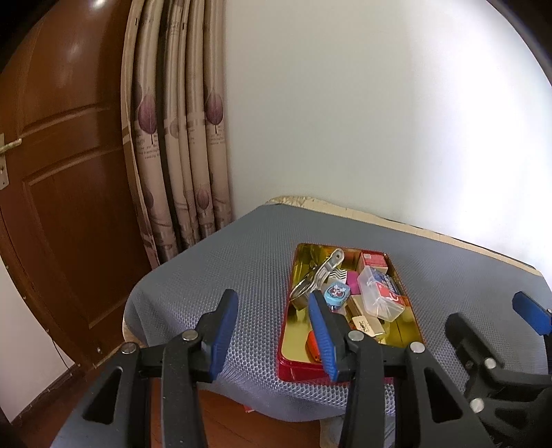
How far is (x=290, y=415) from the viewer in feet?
0.93

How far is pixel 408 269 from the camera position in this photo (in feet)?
1.29

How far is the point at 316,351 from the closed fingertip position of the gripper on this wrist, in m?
0.16

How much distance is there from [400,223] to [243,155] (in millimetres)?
641

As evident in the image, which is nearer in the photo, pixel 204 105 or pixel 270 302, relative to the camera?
pixel 270 302

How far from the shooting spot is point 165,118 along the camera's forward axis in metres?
0.58

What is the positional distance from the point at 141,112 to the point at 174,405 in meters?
0.76

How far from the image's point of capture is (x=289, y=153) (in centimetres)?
72.0

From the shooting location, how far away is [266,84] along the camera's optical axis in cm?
63.6

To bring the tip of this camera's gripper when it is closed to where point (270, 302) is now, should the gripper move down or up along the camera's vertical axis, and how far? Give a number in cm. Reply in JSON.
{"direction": "down", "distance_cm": 7.2}

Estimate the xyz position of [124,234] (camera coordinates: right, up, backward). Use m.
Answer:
(-0.592, 0.004, -0.699)

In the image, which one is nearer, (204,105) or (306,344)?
(306,344)

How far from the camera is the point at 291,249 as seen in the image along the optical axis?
468 mm

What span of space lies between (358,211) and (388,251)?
0.832 ft

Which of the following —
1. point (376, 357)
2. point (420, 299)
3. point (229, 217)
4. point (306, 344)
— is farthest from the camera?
point (229, 217)

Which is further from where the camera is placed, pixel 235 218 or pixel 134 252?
pixel 235 218

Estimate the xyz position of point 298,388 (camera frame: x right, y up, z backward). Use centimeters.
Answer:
(3.1, -18.8, -21.1)

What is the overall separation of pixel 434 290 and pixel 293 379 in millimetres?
331

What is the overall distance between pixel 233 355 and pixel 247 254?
23.5 centimetres

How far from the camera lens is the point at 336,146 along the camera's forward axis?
0.63 meters

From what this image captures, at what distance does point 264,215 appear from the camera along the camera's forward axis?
0.63m

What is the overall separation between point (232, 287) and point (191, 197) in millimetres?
553

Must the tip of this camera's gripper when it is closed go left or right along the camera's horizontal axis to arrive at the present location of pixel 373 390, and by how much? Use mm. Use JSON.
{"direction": "right", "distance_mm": 30}

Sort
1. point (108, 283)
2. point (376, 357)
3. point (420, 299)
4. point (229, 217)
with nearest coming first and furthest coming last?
point (376, 357), point (420, 299), point (108, 283), point (229, 217)

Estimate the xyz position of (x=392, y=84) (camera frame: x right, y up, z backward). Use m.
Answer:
(0.360, 0.455, -0.440)

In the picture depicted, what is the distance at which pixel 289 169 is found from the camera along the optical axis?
749mm

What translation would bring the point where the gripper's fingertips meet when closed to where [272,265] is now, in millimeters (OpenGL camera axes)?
(-1, -24, -286)
